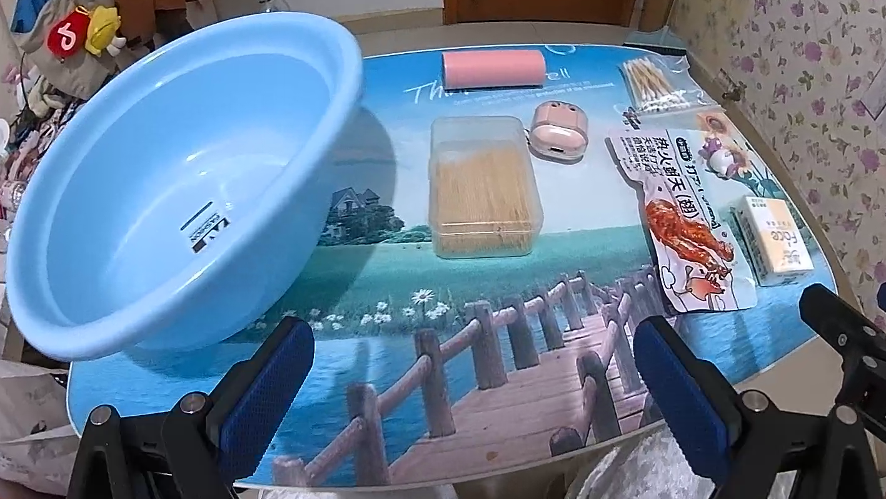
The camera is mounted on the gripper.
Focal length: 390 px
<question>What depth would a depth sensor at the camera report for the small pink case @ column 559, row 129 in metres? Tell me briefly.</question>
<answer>It's about 0.252 m away.</answer>
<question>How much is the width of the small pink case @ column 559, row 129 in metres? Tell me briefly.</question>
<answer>0.039 m, roughly.</answer>
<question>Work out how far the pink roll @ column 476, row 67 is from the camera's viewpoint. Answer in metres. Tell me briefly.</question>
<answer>0.302 m from the camera.</answer>
